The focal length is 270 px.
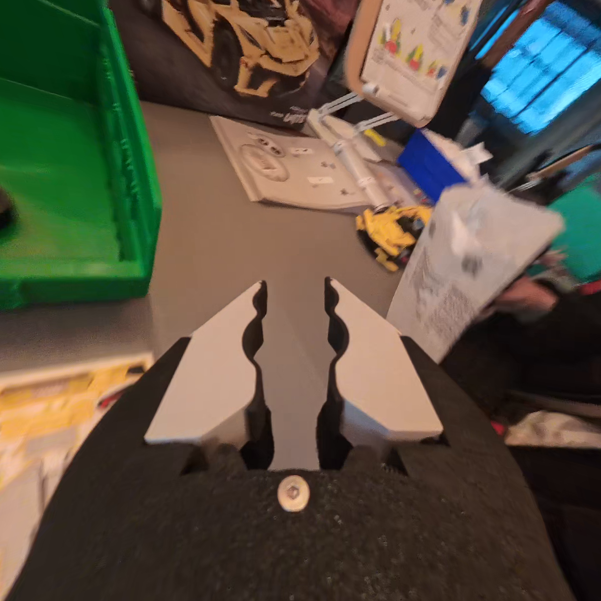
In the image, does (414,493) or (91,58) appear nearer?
(414,493)

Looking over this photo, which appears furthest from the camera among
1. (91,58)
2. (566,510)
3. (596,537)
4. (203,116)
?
(203,116)

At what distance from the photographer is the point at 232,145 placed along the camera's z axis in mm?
413

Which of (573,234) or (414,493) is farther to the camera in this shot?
(573,234)

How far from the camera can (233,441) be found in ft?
0.221

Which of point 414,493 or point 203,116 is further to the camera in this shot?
point 203,116

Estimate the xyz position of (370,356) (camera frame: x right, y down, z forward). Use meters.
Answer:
(0.022, 0.018, 0.085)

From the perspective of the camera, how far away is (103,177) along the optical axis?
266 millimetres

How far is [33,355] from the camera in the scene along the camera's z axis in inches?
6.56

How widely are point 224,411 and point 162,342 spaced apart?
167 mm

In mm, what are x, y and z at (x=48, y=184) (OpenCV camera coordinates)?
(-217, -99, 233)

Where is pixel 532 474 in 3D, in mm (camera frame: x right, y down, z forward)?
(263, 198, 298)

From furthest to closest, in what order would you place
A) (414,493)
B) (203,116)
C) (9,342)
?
(203,116) → (9,342) → (414,493)

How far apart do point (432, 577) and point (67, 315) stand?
0.238 m

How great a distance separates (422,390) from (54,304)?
237 millimetres

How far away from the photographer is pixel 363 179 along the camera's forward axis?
549mm

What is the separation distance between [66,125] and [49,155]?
0.182 ft

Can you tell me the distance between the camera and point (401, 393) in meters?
0.073

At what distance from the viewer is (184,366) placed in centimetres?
8.1

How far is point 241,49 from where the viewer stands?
394 millimetres

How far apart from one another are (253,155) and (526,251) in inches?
15.21

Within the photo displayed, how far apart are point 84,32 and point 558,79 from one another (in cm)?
755.7

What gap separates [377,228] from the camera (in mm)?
439
